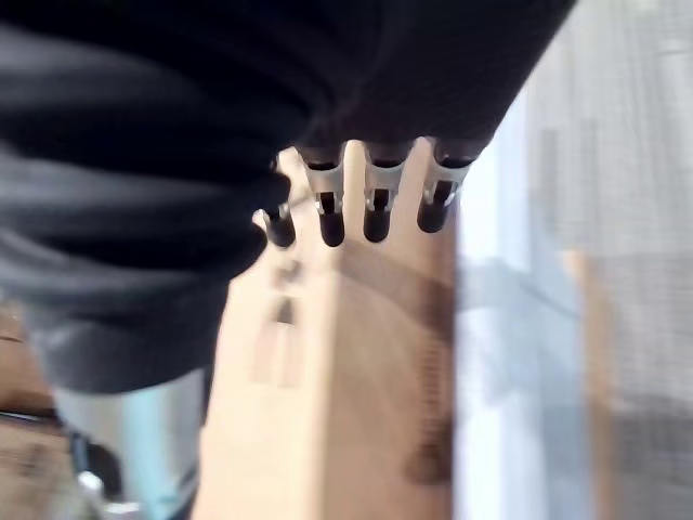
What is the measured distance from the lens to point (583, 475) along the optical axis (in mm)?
291

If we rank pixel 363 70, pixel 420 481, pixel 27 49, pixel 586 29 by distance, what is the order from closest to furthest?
pixel 27 49, pixel 363 70, pixel 420 481, pixel 586 29

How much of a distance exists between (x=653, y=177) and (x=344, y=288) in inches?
26.81

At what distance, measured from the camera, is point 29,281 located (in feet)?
0.18

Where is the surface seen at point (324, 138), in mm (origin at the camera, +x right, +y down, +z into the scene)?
(-1, -37, 92)

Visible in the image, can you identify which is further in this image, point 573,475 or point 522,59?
point 573,475

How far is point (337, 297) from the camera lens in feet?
0.56

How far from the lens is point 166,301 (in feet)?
0.21

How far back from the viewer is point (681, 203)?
1.737ft

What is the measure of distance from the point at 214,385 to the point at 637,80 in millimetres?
862

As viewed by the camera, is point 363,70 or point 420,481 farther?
point 420,481

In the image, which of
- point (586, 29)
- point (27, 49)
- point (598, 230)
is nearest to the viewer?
point (27, 49)

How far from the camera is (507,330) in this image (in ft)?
0.57

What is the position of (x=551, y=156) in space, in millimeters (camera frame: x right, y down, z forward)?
(443, -238, 687)

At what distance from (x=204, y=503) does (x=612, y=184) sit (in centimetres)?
75.7

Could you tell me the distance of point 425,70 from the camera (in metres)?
0.07

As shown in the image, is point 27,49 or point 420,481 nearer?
point 27,49

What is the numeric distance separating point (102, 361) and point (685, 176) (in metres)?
0.79

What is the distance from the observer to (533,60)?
0.07m

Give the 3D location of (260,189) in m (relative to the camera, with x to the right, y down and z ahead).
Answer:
(-0.013, -0.016, 0.064)

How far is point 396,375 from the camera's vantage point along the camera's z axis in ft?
0.55

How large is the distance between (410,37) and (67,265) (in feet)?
0.24

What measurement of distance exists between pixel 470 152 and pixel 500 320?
0.11 m
